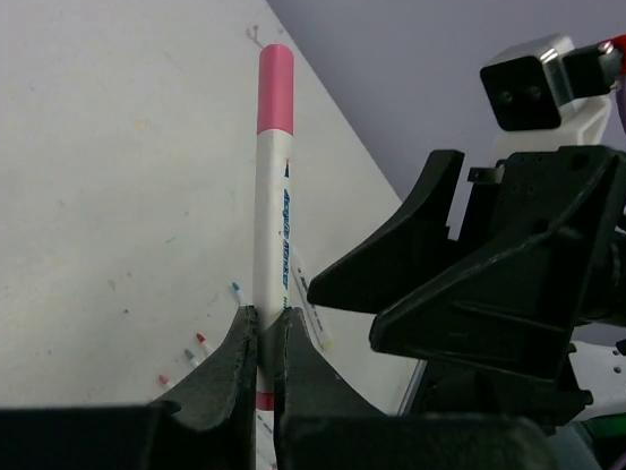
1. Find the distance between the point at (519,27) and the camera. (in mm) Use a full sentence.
The point at (519,27) lies at roughly 567 millimetres from the camera.
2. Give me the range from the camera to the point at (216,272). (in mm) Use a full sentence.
The point at (216,272) lies at roughly 367 millimetres from the camera.
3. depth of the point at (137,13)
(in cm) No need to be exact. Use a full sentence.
Measured from the camera, the point at (137,13) is 43 centimetres away.
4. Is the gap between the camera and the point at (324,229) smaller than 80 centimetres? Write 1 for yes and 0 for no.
1
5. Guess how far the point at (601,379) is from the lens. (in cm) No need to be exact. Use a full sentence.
Relative to the camera, the point at (601,379) sits at a depth of 39 centimetres.
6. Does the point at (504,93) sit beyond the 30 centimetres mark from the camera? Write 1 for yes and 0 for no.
0
